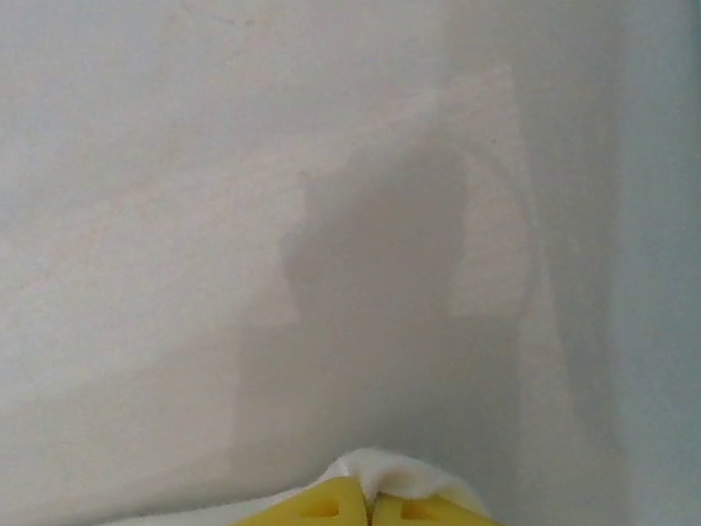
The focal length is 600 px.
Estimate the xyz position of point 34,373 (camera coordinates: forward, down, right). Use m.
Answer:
(0.111, 0.020, -0.058)

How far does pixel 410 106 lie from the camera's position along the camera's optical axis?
0.10 meters

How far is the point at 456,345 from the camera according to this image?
10.7cm

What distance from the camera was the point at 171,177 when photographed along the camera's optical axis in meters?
0.11

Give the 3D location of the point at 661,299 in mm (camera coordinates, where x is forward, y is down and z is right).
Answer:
(105, 7, 55)

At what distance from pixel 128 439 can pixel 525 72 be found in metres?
0.10

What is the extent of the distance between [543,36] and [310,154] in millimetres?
44

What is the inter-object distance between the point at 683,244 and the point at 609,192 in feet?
0.05

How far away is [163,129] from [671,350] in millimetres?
98

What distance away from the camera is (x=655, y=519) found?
108mm

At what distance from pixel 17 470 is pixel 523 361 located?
0.10 m

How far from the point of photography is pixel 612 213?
0.10 meters

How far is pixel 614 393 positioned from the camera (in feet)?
0.35

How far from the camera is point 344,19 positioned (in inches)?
4.07

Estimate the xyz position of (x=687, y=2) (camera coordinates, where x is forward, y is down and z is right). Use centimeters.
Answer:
(10.0, -4.3, 5.6)

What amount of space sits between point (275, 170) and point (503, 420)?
0.06m

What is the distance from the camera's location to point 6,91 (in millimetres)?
107

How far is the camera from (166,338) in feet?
0.36
